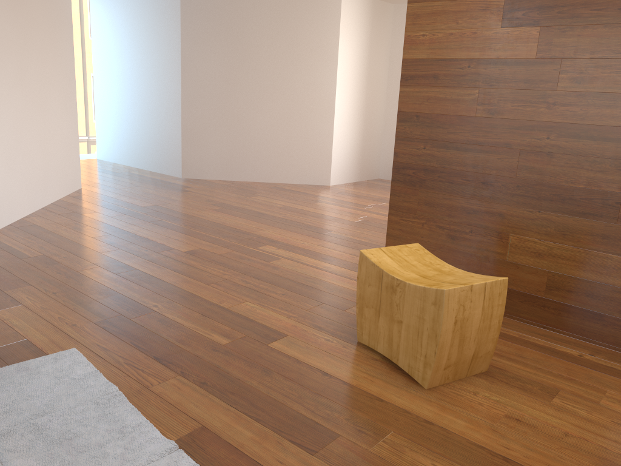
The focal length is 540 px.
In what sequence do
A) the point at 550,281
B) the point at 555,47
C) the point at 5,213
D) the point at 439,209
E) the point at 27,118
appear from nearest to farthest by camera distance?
the point at 555,47
the point at 550,281
the point at 439,209
the point at 5,213
the point at 27,118

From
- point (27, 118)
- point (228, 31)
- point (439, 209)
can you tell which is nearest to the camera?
point (439, 209)

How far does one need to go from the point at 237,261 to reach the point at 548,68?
2.13 meters

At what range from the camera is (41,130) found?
15.3 ft

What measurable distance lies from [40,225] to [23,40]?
1488 millimetres

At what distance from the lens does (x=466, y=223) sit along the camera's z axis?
2.92 meters

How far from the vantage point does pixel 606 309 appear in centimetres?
253

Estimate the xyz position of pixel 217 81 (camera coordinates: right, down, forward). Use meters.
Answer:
(-1.11, -1.80, 6.39)

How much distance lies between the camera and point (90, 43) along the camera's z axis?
15.5 metres

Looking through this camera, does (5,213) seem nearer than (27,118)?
Yes

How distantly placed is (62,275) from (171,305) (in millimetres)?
818

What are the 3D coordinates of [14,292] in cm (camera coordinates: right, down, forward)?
(-156, 31, 284)

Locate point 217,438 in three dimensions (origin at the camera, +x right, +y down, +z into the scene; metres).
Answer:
(-0.30, 0.66, 1.74)

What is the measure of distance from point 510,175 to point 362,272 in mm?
963

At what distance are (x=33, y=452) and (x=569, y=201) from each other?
2.41 meters

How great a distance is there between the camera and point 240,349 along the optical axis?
2344 mm

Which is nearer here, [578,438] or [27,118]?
[578,438]

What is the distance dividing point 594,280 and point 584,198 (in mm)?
391

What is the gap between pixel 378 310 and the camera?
233 centimetres

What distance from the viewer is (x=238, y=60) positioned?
633 cm

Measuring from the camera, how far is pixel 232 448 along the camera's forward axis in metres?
1.70

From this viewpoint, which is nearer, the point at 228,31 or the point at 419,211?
the point at 419,211

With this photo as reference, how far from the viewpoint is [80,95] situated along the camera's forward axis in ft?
51.3
